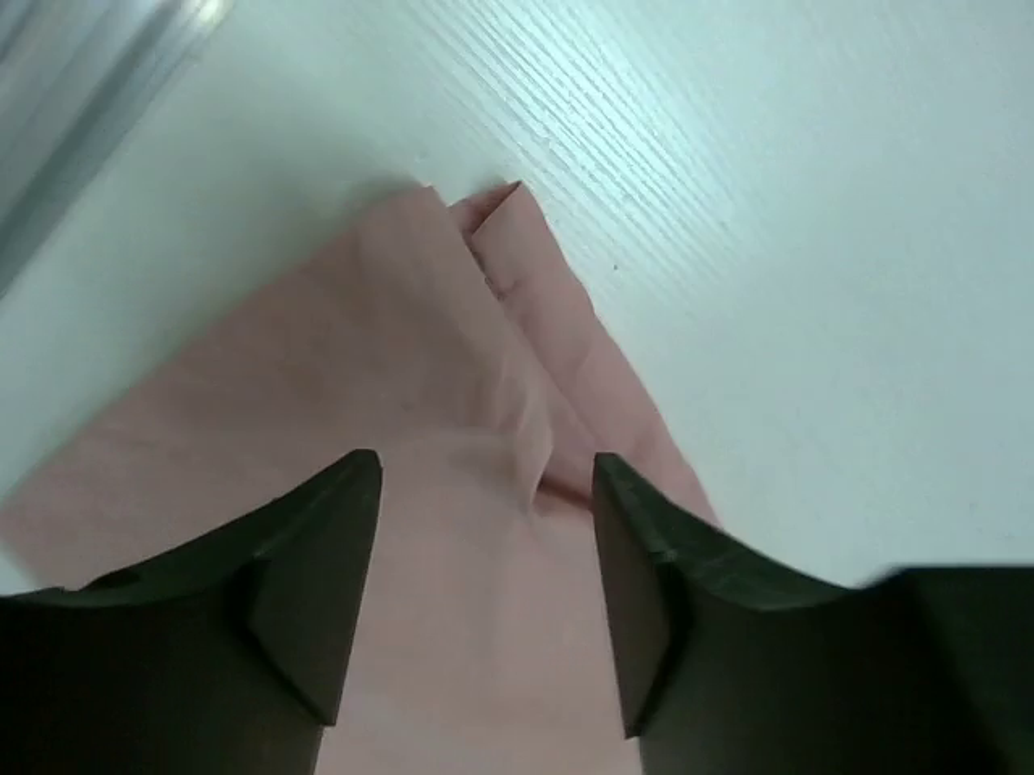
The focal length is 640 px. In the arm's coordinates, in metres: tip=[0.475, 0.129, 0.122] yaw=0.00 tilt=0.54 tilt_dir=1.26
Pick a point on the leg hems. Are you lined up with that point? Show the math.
Leg hems: pixel (487, 309)
Going straight down, the gripper lands at: (445, 339)
Gap right in the picture ≈ 0.016 m
Gap up in the picture ≈ 0.011 m
Picture right, in the arm's axes = (cos(yaw), sin(yaw)) = (cos(0.00), sin(0.00)) = (1.000, 0.000)
Picture up, in the arm's axes = (-sin(yaw), cos(yaw)) = (0.000, 1.000)
Move = gap right × picture right + gap up × picture up = 0.016 × (1.000, 0.000) + 0.011 × (0.000, 1.000) = (0.016, 0.011) m
Goal = tip + move = (0.475, 0.129) + (0.016, 0.011) = (0.491, 0.140) m
Distance to move = √(0.016² + 0.011²) = 0.019 m
Lined up (within 0.02 m)? 0.019 < 0.02, so yes
